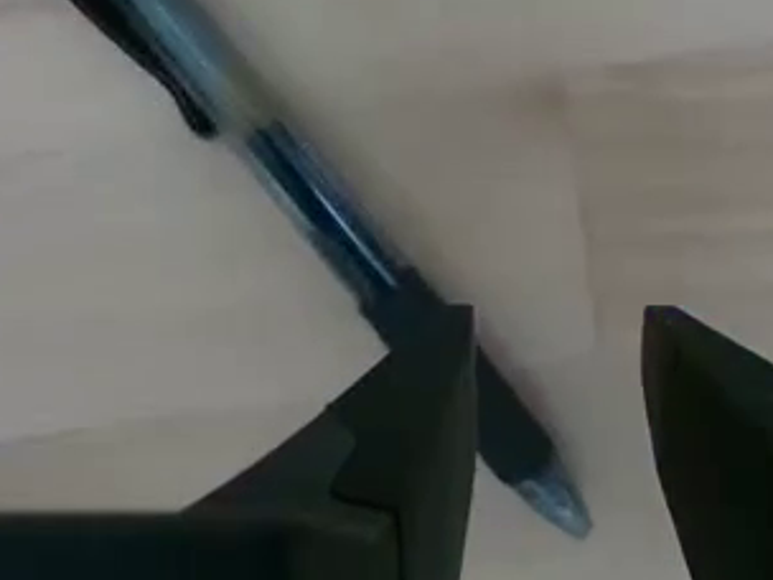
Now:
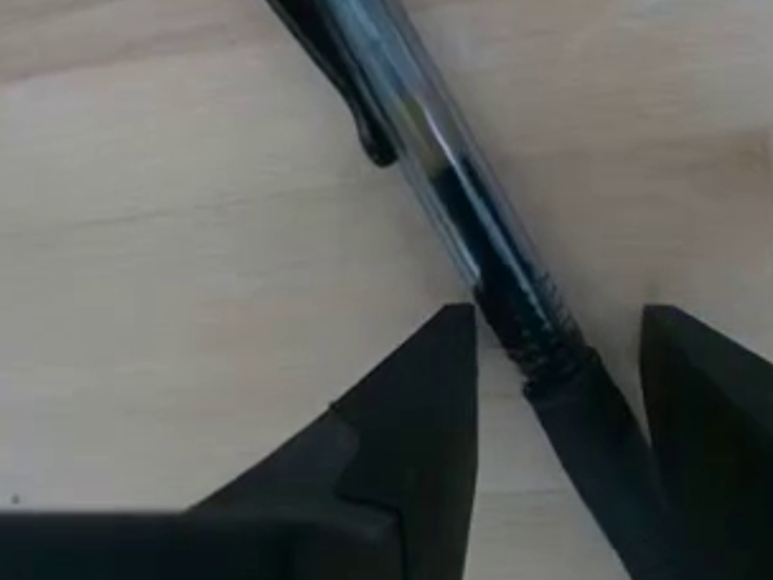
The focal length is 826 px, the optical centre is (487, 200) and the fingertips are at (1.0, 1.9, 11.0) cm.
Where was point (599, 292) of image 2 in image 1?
[418, 220]
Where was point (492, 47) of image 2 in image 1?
[299, 13]
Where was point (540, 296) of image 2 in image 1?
[366, 240]
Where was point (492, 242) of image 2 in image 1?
[317, 199]
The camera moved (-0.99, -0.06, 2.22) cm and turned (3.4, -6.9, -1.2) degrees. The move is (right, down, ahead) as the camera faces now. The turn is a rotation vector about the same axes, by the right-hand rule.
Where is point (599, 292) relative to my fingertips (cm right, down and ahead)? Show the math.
Same point in image 1: (418, 220)
Lens distortion: small
Without the rotation = (418, 220) rotated by (-3.4, 6.9, 1.2) degrees = (517, 269)
Disparity in x = 517 − 599 = -82 px
Pixels from centre = 517 − 487 = 30 px
Depth = (focal length × move right − pixels from centre × move ahead) / disparity = (826 × (-0.99) − 30 × 2.22) / (-82) = (-817.74 − 66.6) / (-82) = -884.34 / (-82) = 10.8 cm
Right of the camera = (x − centre x) × depth / focal length = (599 − 487) × 10.8 / 826 = 1.5 cm
Down from the camera = (y − centre y) × depth / focal length = (292 − 200) × 10.8 / 826 = 1.2 cm
Offset = (right, down, depth) − fingertips = (1.5, 1.2, 10.8) − (1.0, 1.9, 11.0) = (0.5, -0.7, -0.2) cm
Would the fingertips close on that exact spot? yes
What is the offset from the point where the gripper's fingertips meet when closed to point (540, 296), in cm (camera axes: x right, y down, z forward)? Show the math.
Same point in image 1: (366, 240)
Lens distortion: small
Without the rotation = (366, 240) rotated by (-3.4, 6.9, 1.2) degrees = (465, 287)
Disparity in x = 465 − 540 = -75 px
Pixels from centre = 465 − 487 = -22 px
Depth = (focal length × move right − pixels from centre × move ahead) / disparity = (826 × (-0.99) − (-22) × 2.22) / (-75) = (-817.74 − (-48.84)) / (-75) = -768.9 / (-75) = 10.3 cm
Right of the camera = (x − centre x) × depth / focal length = (540 − 487) × 10.3 / 826 = 0.7 cm
Down from the camera = (y − centre y) × depth / focal length = (296 − 200) × 10.3 / 826 = 1.2 cm
Offset = (right, down, depth) − fingertips = (0.7, 1.2, 10.3) − (1.0, 1.9, 11.0) = (-0.3, -0.7, -0.7) cm
Would the fingertips close on that exact spot? yes
